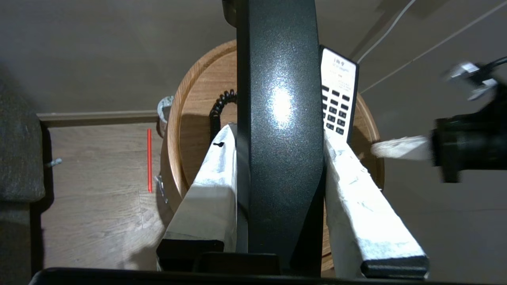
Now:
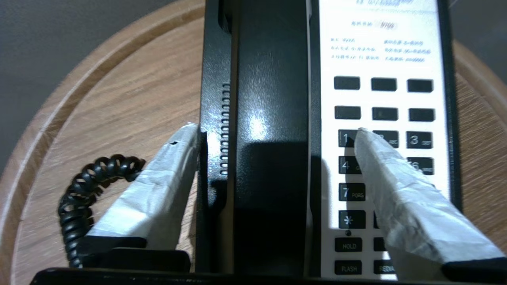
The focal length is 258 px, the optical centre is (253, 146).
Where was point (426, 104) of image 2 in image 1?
[346, 104]
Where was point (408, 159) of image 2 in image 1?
[338, 119]
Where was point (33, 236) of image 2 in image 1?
[190, 105]
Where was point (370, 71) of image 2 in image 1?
[333, 87]
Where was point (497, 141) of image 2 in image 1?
[366, 134]
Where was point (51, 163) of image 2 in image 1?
[201, 80]
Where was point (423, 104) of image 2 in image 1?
[345, 104]
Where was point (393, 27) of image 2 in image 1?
[341, 77]
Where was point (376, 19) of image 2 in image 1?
[337, 72]
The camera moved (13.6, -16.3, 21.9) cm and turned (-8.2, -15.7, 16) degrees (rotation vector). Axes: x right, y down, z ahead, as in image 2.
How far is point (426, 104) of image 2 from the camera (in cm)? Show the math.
Match in image 1: (346, 104)
Lens distortion: small
With the camera's turn undone = (346, 104) rotated by (8.2, 15.7, -16) degrees = (418, 15)
Parallax in y = 15 - 104 = -89 px
Pixels from centre = 15 - 146 = -131 px
Depth = (focal length * move down - pixels from centre * move ahead) / parallax = (258 * (-16.3) - (-131) * 21.9) / (-89) = (-4205.4 - (-2868.9)) / (-89) = -1336.5 / (-89) = 15.0 cm
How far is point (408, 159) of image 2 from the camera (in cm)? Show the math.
Match in image 1: (338, 119)
Lens distortion: small
With the camera's turn undone = (338, 119) rotated by (8.2, 15.7, -16) degrees = (411, 37)
Parallax in y = 37 - 159 = -122 px
Pixels from centre = 37 - 146 = -109 px
Depth = (focal length * move down - pixels from centre * move ahead) / parallax = (258 * (-16.3) - (-109) * 21.9) / (-122) = (-4205.4 - (-2387.1)) / (-122) = -1818.3 / (-122) = 14.9 cm
